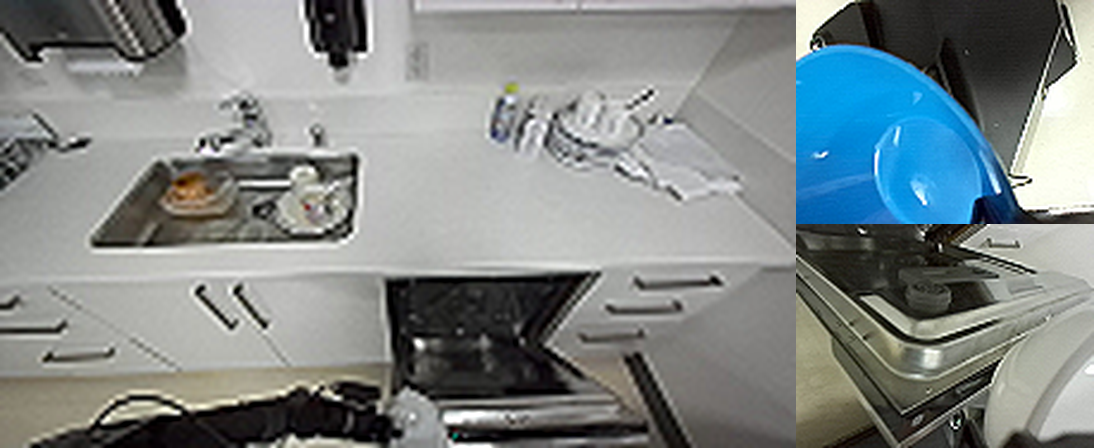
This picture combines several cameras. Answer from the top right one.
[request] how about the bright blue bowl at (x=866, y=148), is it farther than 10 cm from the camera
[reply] yep
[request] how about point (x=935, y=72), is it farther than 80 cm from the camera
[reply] nope
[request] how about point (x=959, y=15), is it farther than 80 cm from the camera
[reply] nope
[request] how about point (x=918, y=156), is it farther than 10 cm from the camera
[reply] yep
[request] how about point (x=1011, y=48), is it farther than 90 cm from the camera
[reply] nope
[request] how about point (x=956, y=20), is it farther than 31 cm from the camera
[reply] yep
